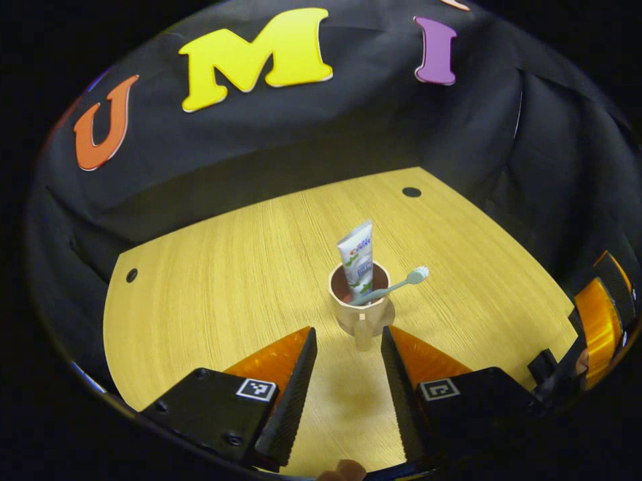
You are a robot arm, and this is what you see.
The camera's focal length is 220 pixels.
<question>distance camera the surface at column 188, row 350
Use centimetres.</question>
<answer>23.0 cm</answer>
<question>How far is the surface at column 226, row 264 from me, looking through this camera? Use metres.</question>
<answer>0.378 m</answer>
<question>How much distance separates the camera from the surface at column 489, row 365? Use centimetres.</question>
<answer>16.4 cm</answer>
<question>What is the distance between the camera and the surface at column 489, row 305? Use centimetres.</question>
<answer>24.5 cm</answer>
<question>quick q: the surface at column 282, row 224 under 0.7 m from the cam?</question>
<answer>yes</answer>
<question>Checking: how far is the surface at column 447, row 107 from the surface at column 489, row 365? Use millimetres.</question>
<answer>551 mm</answer>
